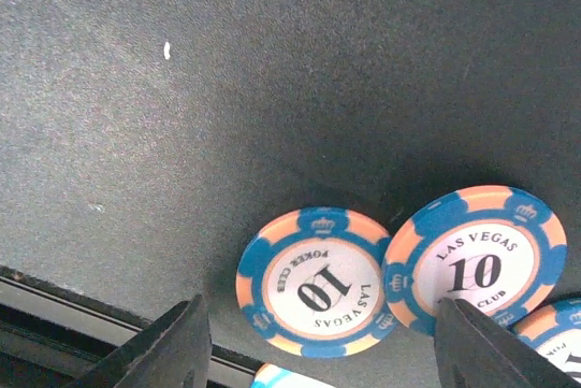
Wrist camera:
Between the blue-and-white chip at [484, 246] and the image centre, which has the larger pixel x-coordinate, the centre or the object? The object.
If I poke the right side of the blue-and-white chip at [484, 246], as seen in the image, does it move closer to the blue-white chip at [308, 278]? Yes.
